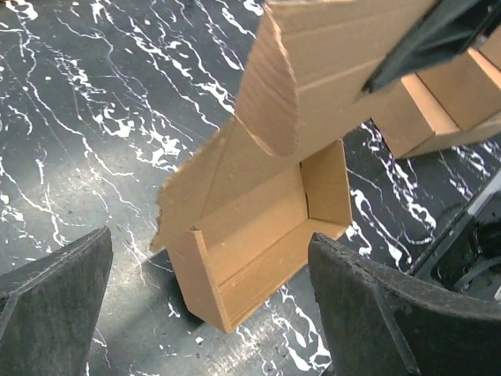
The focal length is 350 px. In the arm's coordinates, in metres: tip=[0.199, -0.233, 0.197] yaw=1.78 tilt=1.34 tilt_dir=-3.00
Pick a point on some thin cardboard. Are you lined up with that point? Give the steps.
Thin cardboard: pixel (237, 226)
Spot straight below the gripper: (154, 304)
Offset right in the image: about 0.064 m
Offset up in the image: about 0.065 m
Image right, in the arm's axes = (cos(yaw), sin(yaw)) = (cos(1.78), sin(1.78)) = (-0.208, 0.978)
Image up, in the arm's axes = (-sin(yaw), cos(yaw)) = (-0.978, -0.208)
Move = offset right * image right + offset up * image up = 0.064 * (-0.208, 0.978) + 0.065 * (-0.978, -0.208) = (-0.077, 0.049) m
New position = tip + move = (0.199, -0.233) + (-0.077, 0.049) = (0.122, -0.184) m
Length of the move = sqrt((-0.077)^2 + 0.049^2) = 0.091 m
Lined up (within 0.02 m)? 0.091 >= 0.02, so no
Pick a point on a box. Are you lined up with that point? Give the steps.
Box: pixel (245, 250)
Spot straight below the gripper: (154, 304)
Offset right in the image: about 0.077 m
Offset up in the image: about 0.049 m
Image right, in the arm's axes = (cos(yaw), sin(yaw)) = (cos(1.78), sin(1.78)) = (-0.208, 0.978)
Image up, in the arm's axes = (-sin(yaw), cos(yaw)) = (-0.978, -0.208)
Move = offset right * image right + offset up * image up = 0.077 * (-0.208, 0.978) + 0.049 * (-0.978, -0.208) = (-0.064, 0.065) m
New position = tip + move = (0.199, -0.233) + (-0.064, 0.065) = (0.135, -0.168) m
Length of the move = sqrt((-0.064)^2 + 0.065^2) = 0.091 m
Lined up (within 0.02 m)? 0.091 >= 0.02, so no
